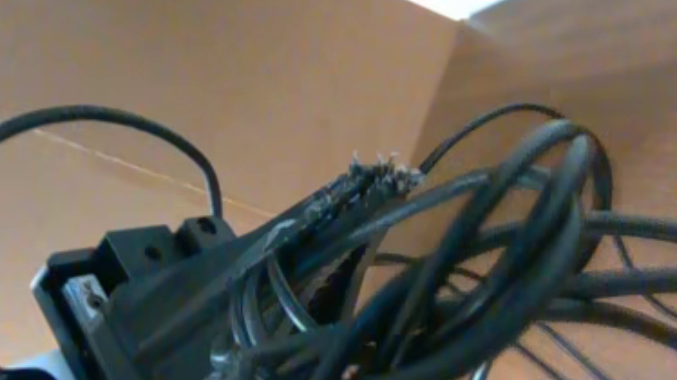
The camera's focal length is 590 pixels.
Looking through the camera, the spot at (x=190, y=228) is about 20.6 cm away.
The depth of the spot at (x=29, y=11) is 83.9 cm.
The range from the camera to the spot at (x=158, y=359) is 15.6 cm.
In this image, the depth of the spot at (x=232, y=33) is roughly 89.1 cm.
